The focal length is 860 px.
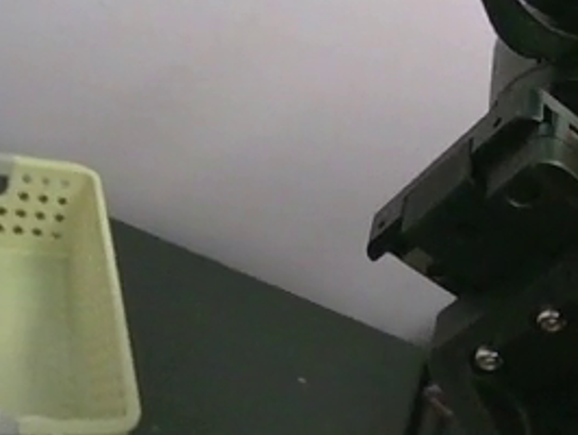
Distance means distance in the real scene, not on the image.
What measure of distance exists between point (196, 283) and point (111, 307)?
0.654 ft

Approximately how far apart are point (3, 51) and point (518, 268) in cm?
73.9

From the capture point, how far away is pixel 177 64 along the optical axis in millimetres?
801

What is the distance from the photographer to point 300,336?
74.2 cm

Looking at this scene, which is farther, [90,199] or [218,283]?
[218,283]

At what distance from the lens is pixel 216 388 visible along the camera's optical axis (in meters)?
0.65

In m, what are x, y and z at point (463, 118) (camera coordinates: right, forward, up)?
(0.155, 0.744, 0.087)

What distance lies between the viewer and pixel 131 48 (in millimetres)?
808

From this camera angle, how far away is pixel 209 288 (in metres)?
0.76

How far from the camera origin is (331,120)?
0.78 m

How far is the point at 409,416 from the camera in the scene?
2.261 feet

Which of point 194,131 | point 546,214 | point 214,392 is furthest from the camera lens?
point 194,131

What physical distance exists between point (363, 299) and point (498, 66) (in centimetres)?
57.3

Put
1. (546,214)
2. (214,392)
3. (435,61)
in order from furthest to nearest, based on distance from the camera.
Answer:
1. (435,61)
2. (214,392)
3. (546,214)

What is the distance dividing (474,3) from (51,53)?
1.315 ft

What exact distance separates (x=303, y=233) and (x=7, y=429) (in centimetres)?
42.2

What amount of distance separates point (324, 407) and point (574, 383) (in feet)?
1.58

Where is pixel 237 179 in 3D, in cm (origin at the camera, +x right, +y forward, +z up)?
(-4.7, 82.8, 3.6)

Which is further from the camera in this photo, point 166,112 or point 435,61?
point 166,112

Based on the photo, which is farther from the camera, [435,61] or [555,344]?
[435,61]

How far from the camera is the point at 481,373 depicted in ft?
0.67

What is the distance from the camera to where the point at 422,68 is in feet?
2.42

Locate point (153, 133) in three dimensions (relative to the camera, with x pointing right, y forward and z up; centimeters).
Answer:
(-12.8, 83.5, 8.0)
